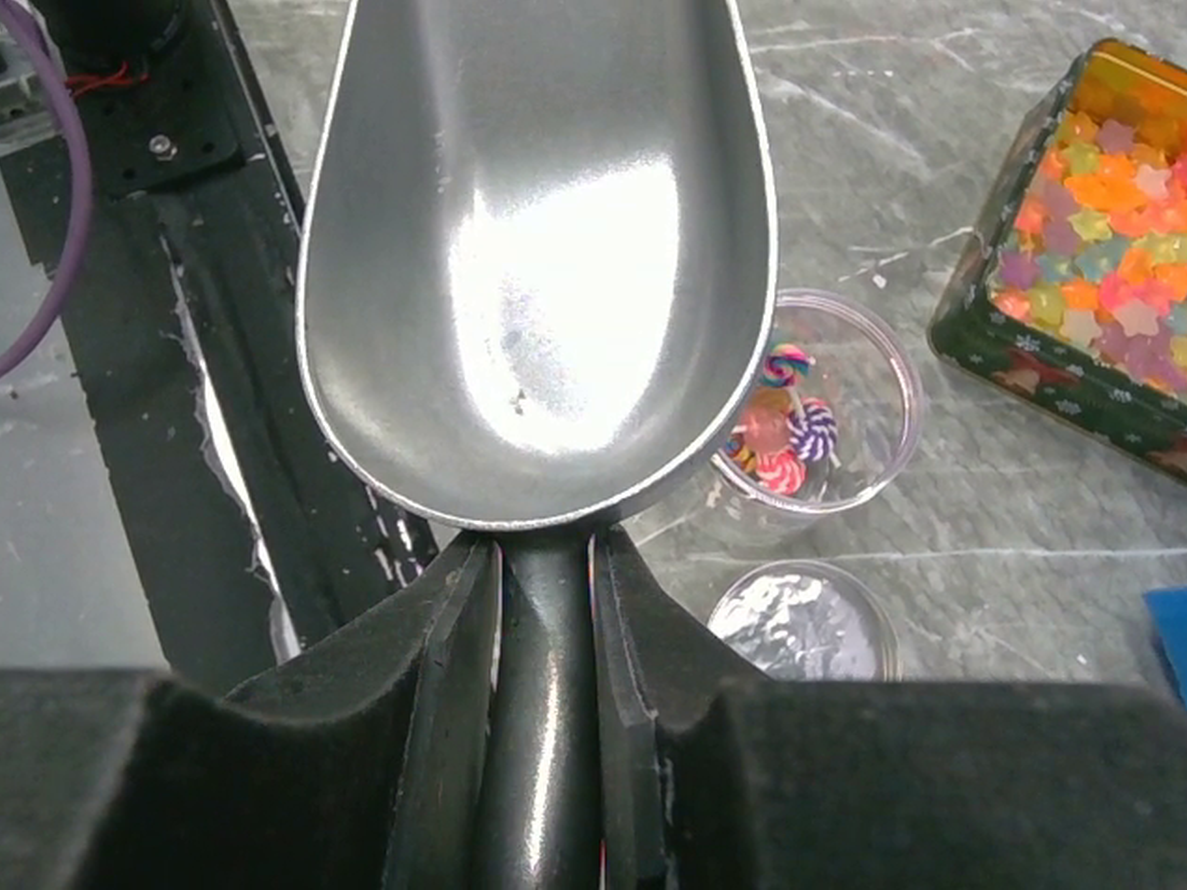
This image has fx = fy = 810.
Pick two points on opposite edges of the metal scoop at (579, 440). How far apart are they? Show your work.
Real span ≈ 6.1 cm
Opposite edges: (329, 440), (721, 440)
Apparent span = 721 - 329 = 392 px
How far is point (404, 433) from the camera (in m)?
0.137
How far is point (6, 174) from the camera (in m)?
0.403
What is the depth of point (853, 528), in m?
0.380
